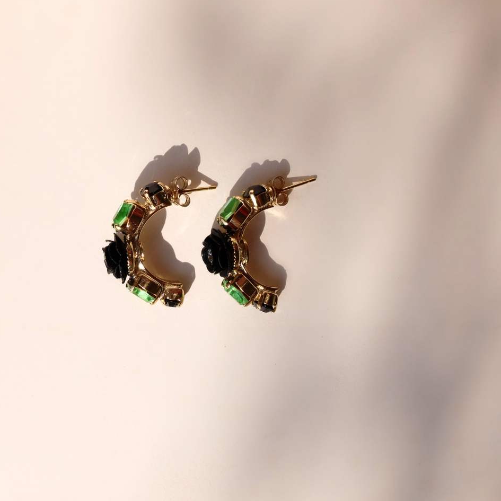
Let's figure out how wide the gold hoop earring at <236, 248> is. approx. 1.7 cm
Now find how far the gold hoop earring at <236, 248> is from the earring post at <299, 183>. approx. 1.8 cm
